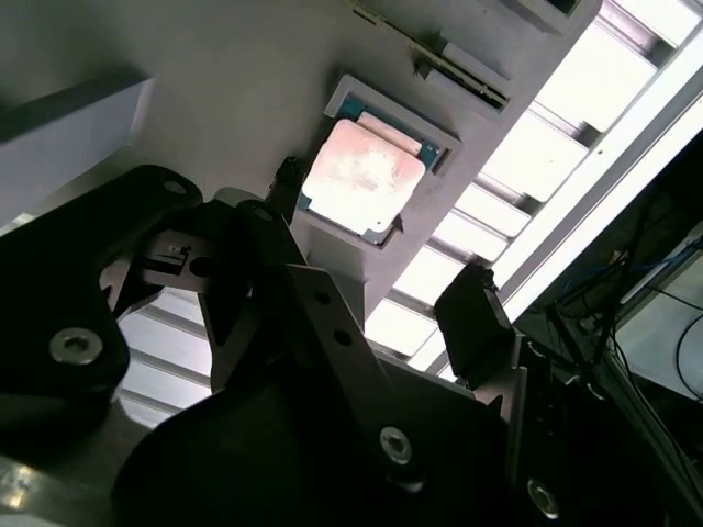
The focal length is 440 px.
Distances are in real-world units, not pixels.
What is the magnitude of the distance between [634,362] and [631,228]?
15.50 inches

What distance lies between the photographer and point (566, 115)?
19.2 centimetres

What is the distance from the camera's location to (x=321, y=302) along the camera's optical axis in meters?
0.086

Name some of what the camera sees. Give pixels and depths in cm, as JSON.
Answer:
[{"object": "cpu", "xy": [364, 177], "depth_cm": 18.4}, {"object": "table slats", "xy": [517, 165], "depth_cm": 20.4}]

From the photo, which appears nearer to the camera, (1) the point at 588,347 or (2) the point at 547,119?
(2) the point at 547,119

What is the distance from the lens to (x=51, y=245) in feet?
0.240

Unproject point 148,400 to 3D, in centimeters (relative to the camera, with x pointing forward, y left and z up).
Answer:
(29.7, 13.8, -9.5)

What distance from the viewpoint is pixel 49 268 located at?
6.9cm

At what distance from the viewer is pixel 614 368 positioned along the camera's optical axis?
1047 millimetres

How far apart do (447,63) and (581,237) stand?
0.412 ft

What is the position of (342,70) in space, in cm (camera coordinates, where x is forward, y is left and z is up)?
(17.6, 0.3, 7.7)

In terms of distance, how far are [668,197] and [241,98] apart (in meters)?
1.229

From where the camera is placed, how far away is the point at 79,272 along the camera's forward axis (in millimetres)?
70

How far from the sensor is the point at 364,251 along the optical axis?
0.223 metres

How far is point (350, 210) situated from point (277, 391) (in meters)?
0.131

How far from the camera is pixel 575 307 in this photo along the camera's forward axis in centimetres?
122.4

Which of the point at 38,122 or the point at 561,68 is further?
the point at 561,68
